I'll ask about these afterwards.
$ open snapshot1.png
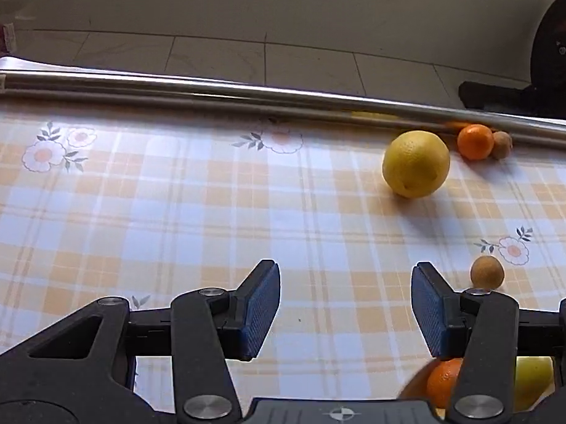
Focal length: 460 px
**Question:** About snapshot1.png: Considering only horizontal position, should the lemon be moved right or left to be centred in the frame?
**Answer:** left

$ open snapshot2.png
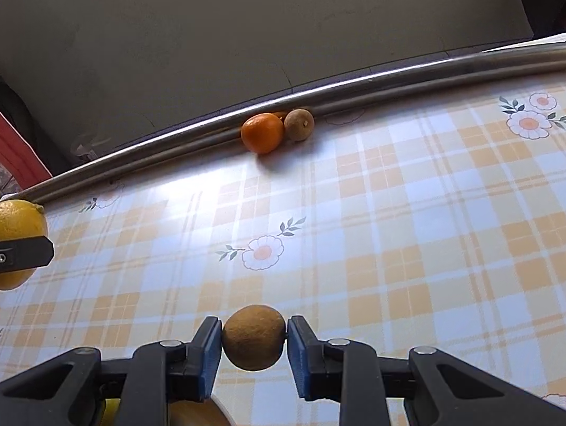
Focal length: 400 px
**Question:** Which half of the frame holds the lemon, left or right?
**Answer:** left

